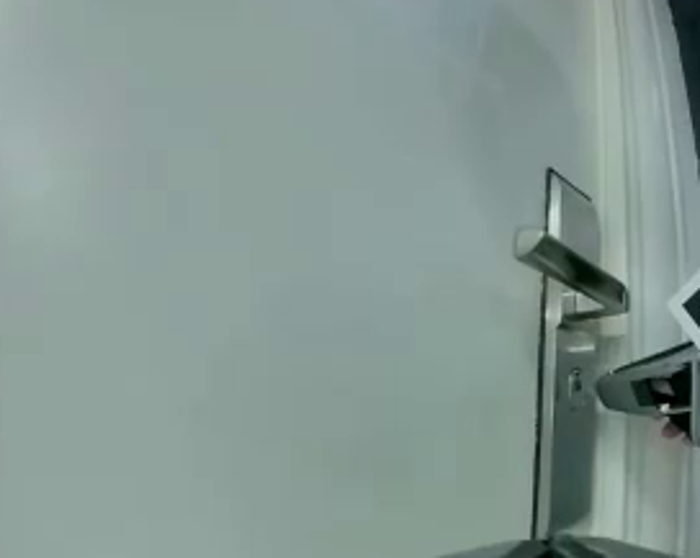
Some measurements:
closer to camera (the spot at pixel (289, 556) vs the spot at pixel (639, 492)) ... the spot at pixel (289, 556)
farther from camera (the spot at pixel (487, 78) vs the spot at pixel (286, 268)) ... the spot at pixel (487, 78)
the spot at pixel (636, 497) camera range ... 10 inches
